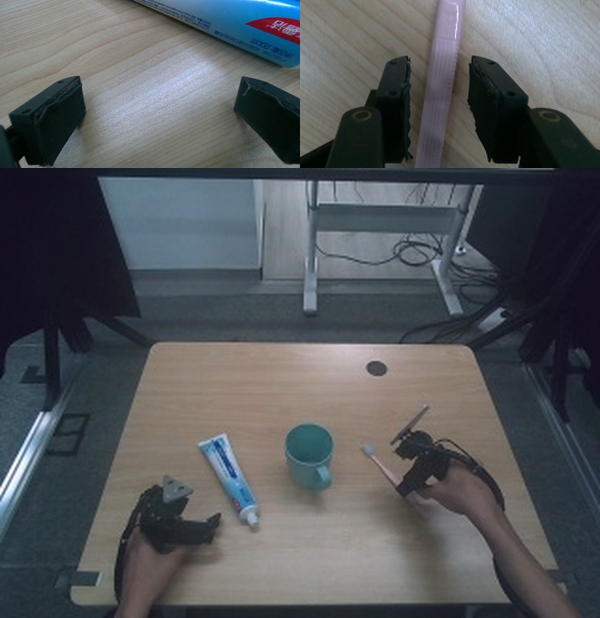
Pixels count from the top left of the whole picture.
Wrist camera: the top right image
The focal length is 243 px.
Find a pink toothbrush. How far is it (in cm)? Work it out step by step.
Location: (445, 62)
Edge pixels: (429, 60), (455, 64)
Size in the image = sqrt((455 - 429)**2 + (64 - 60)**2) = 26 px
Actual size ~ 1.3 cm
Distance from the camera = focal length * actual size / size in the image = 243 * 1.3 / 26 = 12.2 cm
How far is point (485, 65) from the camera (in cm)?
9.1
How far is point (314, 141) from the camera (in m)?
0.133
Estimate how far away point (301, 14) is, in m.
0.123
